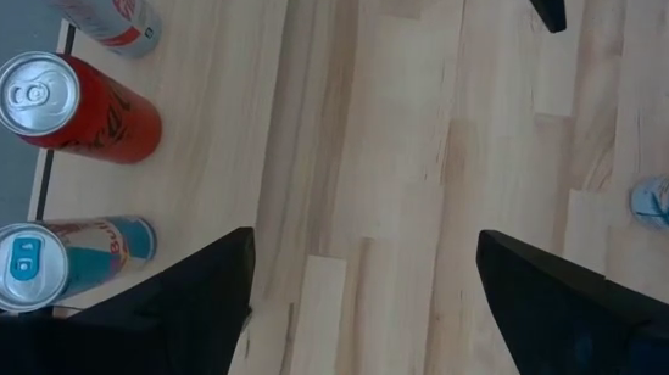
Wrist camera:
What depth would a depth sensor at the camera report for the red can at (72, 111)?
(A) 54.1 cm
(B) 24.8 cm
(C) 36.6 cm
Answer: B
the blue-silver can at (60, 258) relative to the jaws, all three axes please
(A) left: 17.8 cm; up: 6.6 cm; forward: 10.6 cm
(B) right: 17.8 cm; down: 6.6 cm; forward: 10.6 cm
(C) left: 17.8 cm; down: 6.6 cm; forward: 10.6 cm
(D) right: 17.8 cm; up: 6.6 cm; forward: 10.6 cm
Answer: C
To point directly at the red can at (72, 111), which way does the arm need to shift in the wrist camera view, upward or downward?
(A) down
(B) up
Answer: B
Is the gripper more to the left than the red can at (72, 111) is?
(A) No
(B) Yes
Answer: A
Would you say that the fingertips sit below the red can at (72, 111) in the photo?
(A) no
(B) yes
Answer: B
